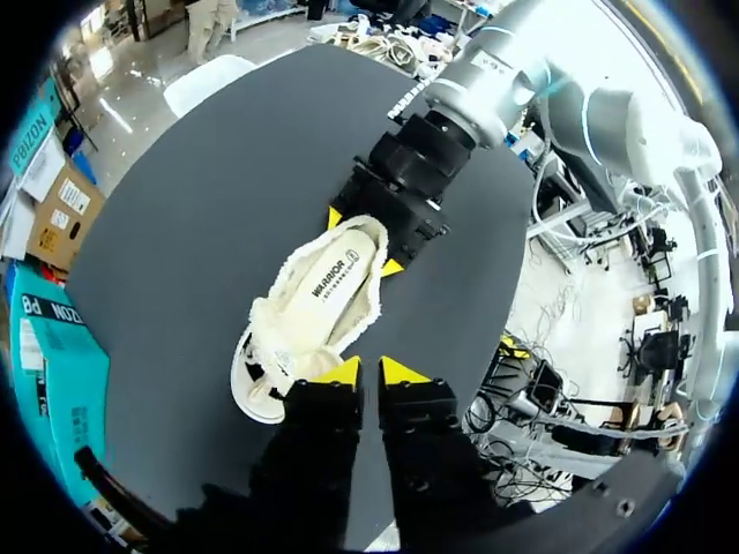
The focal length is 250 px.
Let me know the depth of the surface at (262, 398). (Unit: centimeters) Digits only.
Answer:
20.9
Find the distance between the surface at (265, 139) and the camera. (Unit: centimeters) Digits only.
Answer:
32.2
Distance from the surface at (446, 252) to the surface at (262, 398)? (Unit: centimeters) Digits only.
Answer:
30.7
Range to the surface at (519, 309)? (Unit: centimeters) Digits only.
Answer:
131.6
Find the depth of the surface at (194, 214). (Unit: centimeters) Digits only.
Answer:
27.0
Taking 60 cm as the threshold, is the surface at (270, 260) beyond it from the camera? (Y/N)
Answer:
N.
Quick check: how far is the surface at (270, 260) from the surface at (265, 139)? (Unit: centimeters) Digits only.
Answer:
20.7
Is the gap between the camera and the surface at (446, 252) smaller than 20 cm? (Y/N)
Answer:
N.
